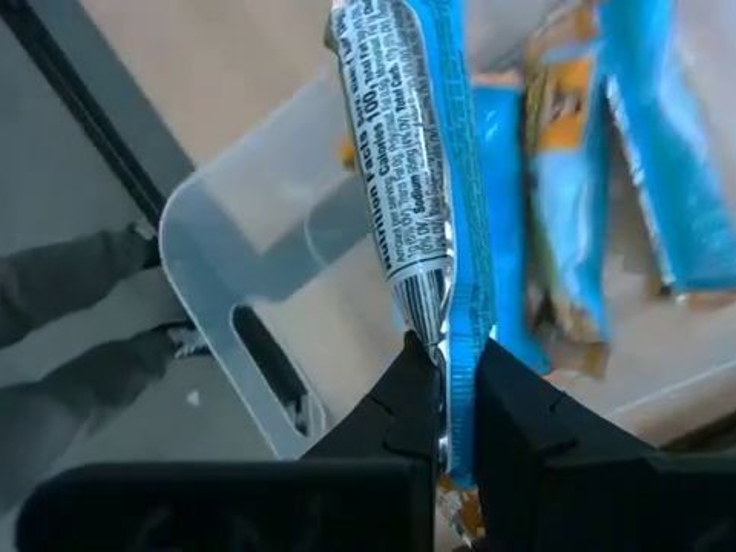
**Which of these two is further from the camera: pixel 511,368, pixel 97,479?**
pixel 511,368

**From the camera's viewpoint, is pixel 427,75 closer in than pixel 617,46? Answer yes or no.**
yes

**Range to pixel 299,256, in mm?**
about 250 mm

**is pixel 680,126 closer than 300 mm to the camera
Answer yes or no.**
yes

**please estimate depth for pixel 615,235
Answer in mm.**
about 196 mm

